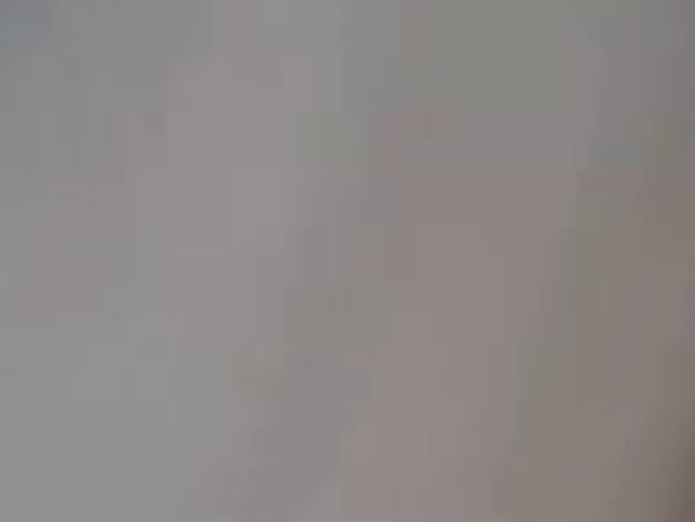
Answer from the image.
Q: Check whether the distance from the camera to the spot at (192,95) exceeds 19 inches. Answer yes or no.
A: No
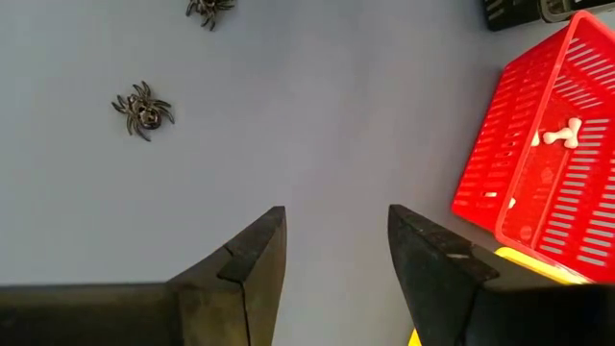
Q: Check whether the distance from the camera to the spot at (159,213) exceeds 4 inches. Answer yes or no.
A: Yes
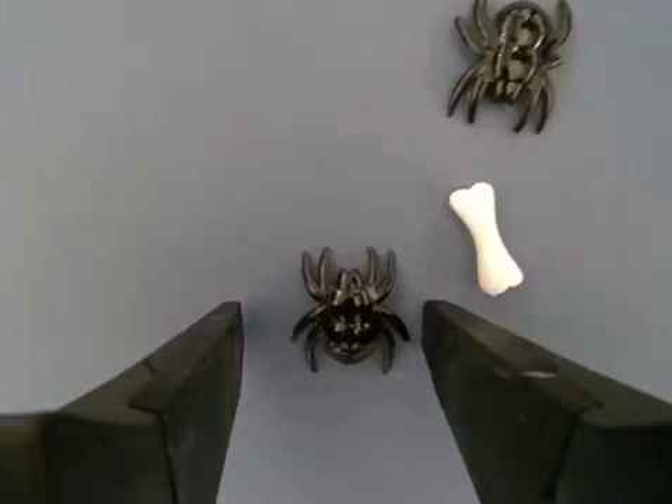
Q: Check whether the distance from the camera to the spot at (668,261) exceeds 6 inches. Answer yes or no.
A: No
